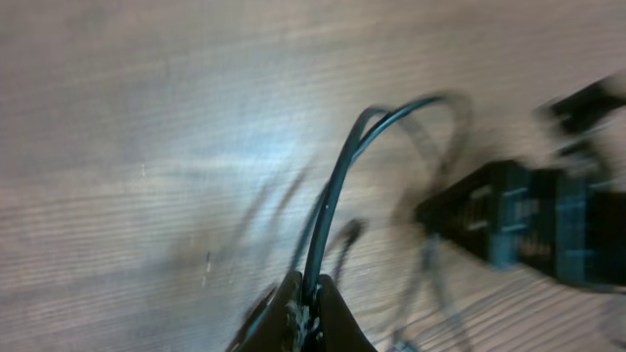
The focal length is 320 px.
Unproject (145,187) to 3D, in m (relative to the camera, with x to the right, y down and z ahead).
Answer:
(-0.127, 0.008, 0.237)

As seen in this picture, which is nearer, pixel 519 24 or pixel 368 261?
pixel 368 261

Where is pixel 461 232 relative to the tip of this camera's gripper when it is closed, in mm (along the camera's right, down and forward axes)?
(101, 4, 119)

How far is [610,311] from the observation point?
0.342 meters

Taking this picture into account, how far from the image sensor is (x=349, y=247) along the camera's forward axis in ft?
0.899

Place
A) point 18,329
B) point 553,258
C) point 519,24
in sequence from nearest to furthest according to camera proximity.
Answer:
point 553,258, point 18,329, point 519,24

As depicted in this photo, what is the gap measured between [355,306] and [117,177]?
0.214 m

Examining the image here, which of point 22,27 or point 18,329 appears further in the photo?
point 22,27

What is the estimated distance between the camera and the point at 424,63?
31.6cm

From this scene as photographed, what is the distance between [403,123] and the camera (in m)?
0.302

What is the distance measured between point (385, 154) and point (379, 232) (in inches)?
2.78

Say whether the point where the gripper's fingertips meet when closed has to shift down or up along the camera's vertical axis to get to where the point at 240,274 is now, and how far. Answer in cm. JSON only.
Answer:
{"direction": "down", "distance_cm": 4.2}

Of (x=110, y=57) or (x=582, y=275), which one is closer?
(x=582, y=275)

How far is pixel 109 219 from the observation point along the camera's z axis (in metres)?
0.228

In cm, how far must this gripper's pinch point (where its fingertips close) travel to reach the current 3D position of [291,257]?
16.9

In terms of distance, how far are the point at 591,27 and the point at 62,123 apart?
56.6 centimetres

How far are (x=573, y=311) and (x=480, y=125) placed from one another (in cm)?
21.8

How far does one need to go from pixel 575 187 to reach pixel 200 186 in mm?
251

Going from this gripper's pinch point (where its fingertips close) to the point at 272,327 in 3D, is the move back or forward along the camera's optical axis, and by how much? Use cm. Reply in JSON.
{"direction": "back", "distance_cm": 3.4}

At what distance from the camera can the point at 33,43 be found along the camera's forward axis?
0.751 feet

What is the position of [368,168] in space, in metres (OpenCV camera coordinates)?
(0.049, -0.007, 0.287)

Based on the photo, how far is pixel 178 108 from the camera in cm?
25.0

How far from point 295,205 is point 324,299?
19.3 centimetres

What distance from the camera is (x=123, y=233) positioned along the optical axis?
0.230 metres

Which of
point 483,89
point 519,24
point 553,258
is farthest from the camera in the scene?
point 519,24

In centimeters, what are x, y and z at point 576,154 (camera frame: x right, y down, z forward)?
(18.4, -1.6, 22.0)

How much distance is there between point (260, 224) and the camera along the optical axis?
257mm
